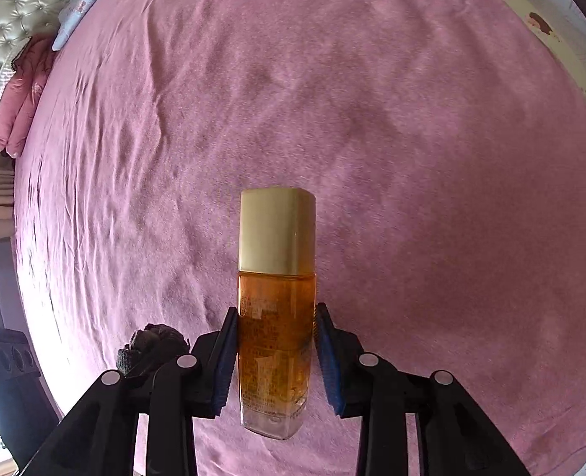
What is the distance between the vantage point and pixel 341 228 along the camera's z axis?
15.6cm

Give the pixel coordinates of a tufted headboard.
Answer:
[4,21]

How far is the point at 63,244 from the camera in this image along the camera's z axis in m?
0.36

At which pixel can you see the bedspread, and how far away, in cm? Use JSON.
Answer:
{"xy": [402, 134], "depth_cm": 14.0}

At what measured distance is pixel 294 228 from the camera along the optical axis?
0.10 metres

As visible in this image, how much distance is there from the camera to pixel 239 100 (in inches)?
7.18

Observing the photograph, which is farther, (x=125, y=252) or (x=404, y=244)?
(x=125, y=252)

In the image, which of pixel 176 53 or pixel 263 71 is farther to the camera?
pixel 176 53

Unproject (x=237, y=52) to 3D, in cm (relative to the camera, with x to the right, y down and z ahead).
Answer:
(-4.5, -16.6, 18.2)

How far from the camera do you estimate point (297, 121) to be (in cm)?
16.4

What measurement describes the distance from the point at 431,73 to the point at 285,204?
0.14 m

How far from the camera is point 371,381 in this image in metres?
0.07

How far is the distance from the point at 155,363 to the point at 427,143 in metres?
0.21

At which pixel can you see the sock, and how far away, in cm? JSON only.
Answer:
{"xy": [151, 343], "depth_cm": 13.3}

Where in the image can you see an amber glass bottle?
(276, 335)

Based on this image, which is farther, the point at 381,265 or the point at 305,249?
the point at 381,265

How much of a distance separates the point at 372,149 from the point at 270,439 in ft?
0.82

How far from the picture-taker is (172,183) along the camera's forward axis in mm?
216

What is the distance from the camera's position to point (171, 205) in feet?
0.70

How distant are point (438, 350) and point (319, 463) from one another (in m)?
0.15

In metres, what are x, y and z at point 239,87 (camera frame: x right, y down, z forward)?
(-0.041, -0.124, 0.182)
